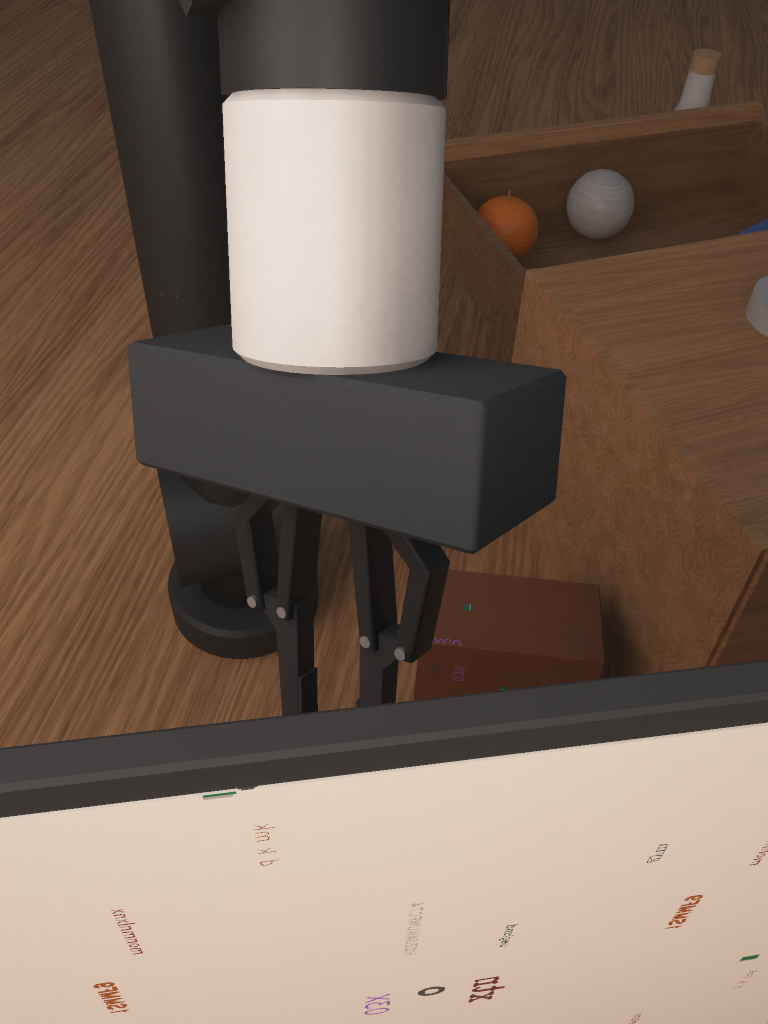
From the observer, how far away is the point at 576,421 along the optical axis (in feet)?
2.242

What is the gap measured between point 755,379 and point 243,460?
0.438 metres

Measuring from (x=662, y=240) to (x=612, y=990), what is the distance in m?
0.821

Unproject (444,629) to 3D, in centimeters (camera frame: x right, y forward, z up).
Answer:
(4.2, 63.6, -8.2)

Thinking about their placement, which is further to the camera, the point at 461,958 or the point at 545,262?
the point at 545,262

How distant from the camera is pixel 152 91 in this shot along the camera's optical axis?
1.565 feet

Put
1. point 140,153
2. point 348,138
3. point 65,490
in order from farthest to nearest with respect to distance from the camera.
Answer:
point 65,490, point 140,153, point 348,138

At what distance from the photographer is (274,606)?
0.354 metres

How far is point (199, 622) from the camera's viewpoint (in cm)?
68.6

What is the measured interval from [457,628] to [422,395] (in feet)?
1.297

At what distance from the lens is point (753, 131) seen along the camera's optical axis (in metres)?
0.981

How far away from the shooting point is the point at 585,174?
91.1 cm

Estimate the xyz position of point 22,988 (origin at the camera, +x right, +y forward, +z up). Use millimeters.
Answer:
(-80, 202, -105)

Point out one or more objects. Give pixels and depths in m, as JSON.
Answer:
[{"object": "box", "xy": [511, 635], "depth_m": 0.634}]

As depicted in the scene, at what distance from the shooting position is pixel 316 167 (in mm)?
256

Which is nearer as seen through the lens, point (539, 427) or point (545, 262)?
point (539, 427)

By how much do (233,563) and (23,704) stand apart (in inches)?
7.64

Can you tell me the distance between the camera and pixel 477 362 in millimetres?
301
